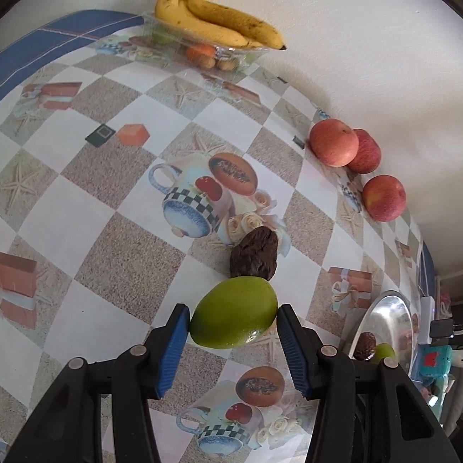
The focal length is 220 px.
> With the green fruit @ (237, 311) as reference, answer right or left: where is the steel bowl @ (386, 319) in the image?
right
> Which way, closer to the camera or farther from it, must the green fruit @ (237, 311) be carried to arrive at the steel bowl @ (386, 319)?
farther
